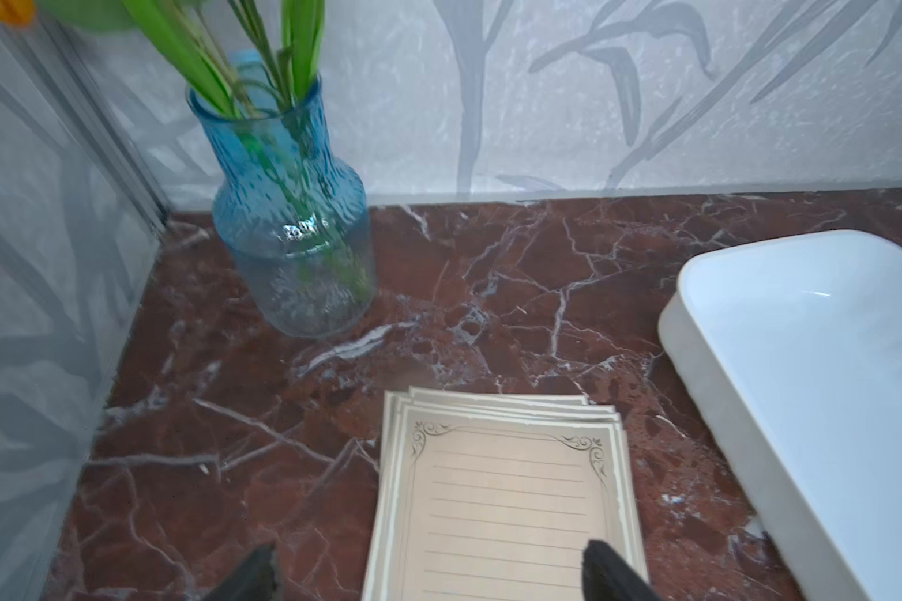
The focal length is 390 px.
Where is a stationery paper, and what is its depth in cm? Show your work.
Position in the image: (503, 473)
Opposite edges: (372, 539), (642, 552)
Size in the image = √((642 - 372)² + (552 - 539)²) = 270 px
True size ≈ 20.4 cm
Distance = focal length · true size / size in the image = 390 · 20.4 / 270 = 29.5 cm
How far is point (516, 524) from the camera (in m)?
0.304
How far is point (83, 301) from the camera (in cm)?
38.6
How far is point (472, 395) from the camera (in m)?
0.357
